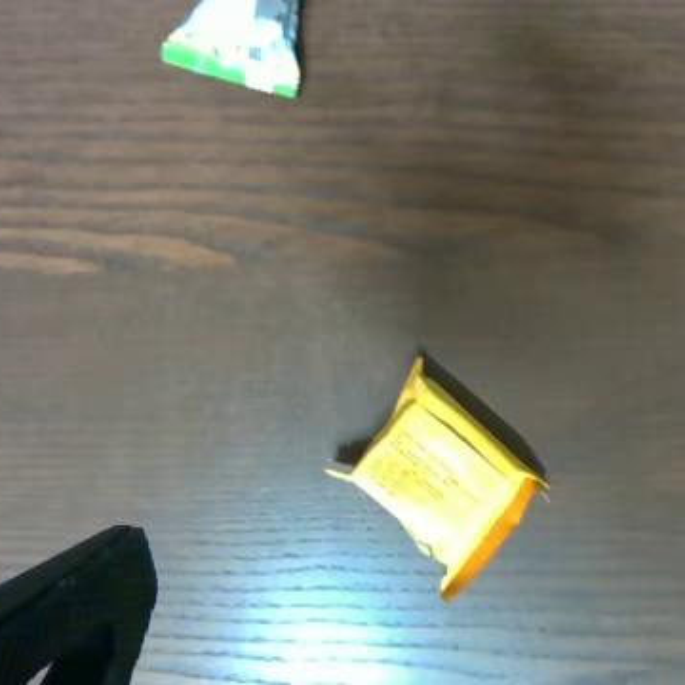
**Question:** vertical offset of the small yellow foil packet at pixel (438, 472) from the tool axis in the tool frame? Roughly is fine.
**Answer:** 8 centimeters down

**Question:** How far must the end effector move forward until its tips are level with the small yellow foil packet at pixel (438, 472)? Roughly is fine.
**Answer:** approximately 12 centimeters

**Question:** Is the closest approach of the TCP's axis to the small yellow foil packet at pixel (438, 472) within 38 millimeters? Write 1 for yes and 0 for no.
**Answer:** 0

